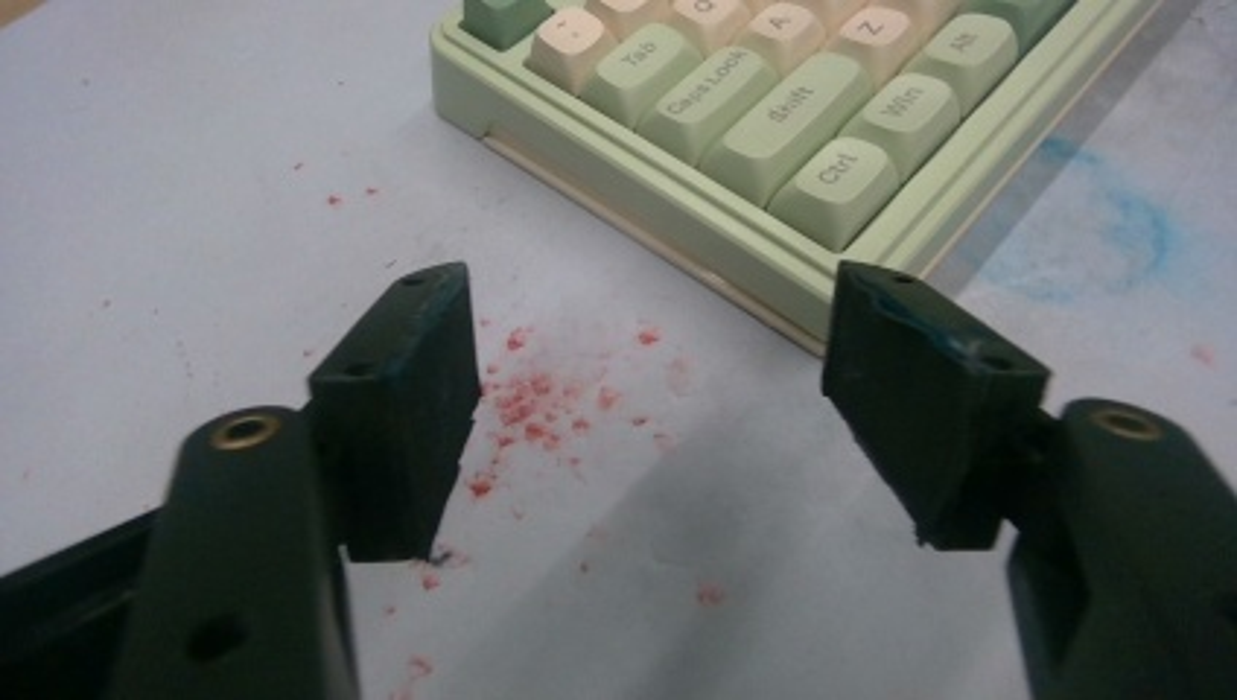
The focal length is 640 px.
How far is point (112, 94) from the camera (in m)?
0.240
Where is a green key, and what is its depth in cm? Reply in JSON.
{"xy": [652, 62], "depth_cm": 14.8}
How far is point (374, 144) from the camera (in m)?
0.200
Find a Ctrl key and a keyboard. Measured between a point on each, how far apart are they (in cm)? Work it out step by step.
Ctrl key: pixel (844, 185), depth ≈ 12.4 cm
Keyboard: pixel (792, 138), depth ≈ 13.2 cm
Gap in the image plane ≈ 1.4 cm
Depth gap = 13.2 - 12.4 = 0.8 cm
Total distance = √(gap in the image plane² + depth gap²) = √(1.4² + 0.8²) = 1.6 cm
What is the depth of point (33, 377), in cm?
17.3
